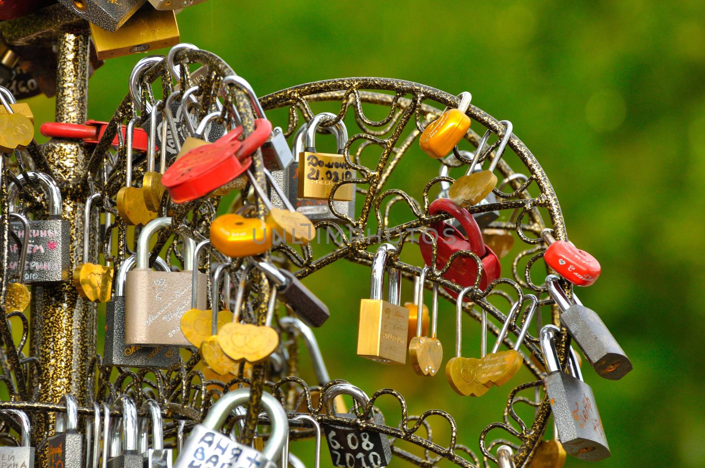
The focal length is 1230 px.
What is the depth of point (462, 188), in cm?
81.9
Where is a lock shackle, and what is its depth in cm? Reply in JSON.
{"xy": [268, 407], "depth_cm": 63.4}
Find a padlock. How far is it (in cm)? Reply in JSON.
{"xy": [573, 405], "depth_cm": 71.7}
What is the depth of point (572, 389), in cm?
72.5
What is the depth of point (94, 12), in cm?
82.6
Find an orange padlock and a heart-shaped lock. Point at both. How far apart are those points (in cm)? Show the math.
Orange padlock: pixel (447, 129), depth ≈ 78.6 cm
Heart-shaped lock: pixel (457, 245), depth ≈ 83.4 cm
Difference across the image ≈ 7.5 cm
Depth difference = 83.4 - 78.6 = 4.8 cm
Straight-line distance = √(difference across the image² + depth difference²) = √(7.5² + 4.8²) = 8.9 cm
